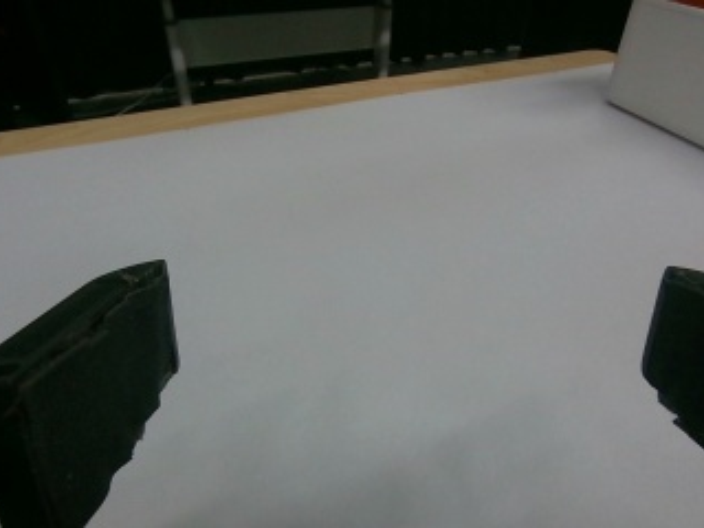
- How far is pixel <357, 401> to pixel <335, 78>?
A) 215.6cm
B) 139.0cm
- A
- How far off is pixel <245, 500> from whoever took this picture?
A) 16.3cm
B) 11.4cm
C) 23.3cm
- A
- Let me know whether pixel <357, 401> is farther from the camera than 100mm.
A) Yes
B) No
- A
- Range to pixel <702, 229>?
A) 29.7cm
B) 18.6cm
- A
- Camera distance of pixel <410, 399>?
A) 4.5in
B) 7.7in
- B
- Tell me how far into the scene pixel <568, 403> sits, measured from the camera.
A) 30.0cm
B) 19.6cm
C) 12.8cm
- B
